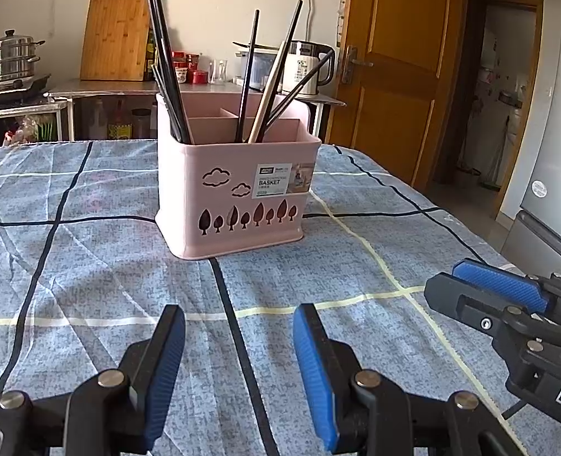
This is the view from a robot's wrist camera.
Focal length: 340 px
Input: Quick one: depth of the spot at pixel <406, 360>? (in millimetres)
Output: 237 millimeters
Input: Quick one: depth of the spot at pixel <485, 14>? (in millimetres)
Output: 2466 millimeters
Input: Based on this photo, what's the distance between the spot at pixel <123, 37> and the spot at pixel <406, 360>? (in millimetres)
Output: 1616 millimeters
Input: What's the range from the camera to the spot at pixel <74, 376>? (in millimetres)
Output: 170 millimeters
